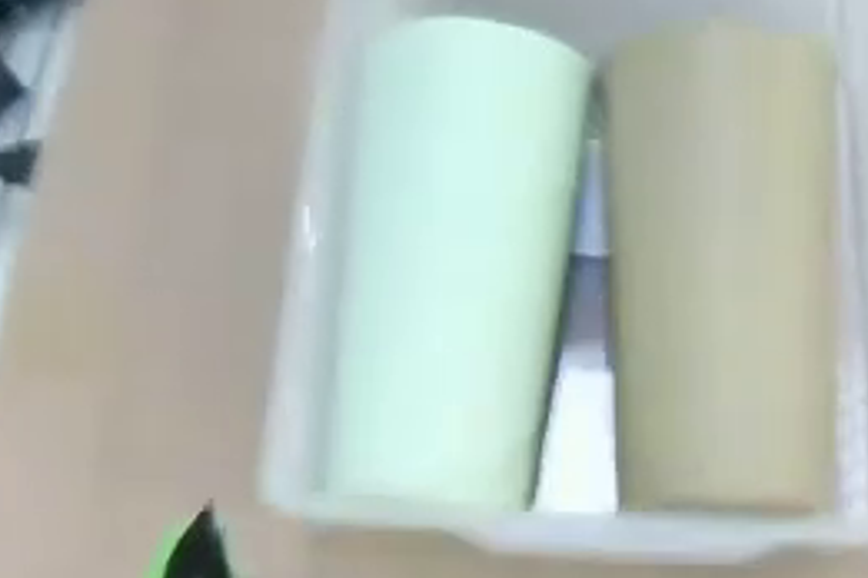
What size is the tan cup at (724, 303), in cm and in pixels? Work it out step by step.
True size ~ 15.3 cm
Endpoints: (720, 24), (727, 509)
Size in pixels = sqrt((727 - 720)**2 + (509 - 24)**2) = 485 px
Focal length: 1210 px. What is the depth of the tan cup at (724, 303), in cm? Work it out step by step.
Depth = focal length * true size / size in pixels = 1210 * 15.3 / 485 = 38.2 cm
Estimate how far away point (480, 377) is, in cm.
36.2
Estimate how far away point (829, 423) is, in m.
0.37
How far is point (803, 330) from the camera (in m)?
0.37
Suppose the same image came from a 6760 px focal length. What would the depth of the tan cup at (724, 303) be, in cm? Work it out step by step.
Depth = focal length * true size / size in pixels = 6760 * 15.3 / 485 = 213.3 cm
